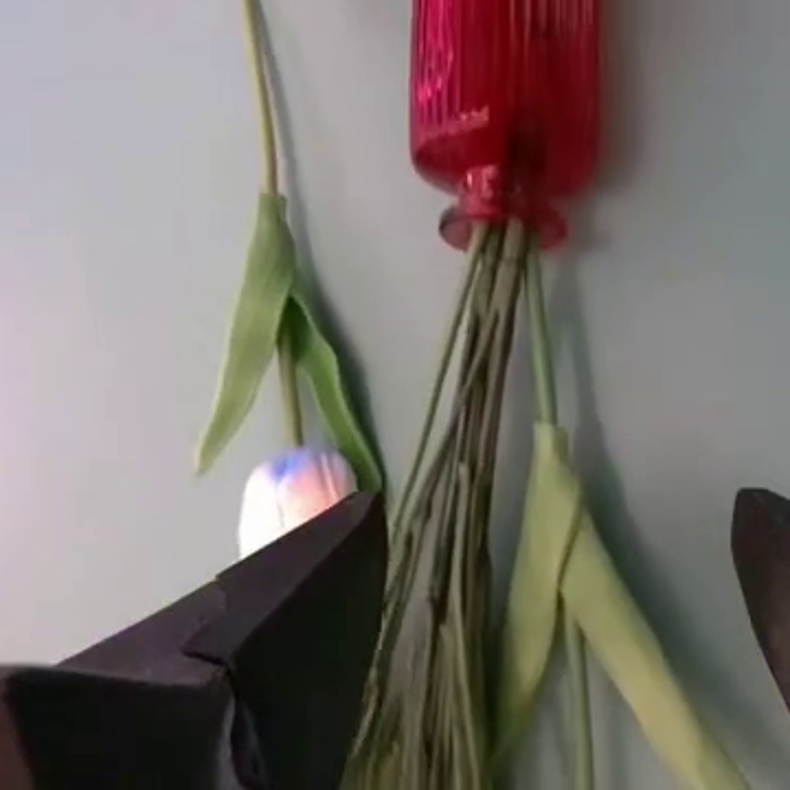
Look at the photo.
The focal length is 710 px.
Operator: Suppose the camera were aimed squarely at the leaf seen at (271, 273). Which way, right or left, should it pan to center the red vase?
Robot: Right
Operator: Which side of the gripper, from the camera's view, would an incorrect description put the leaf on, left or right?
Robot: Right
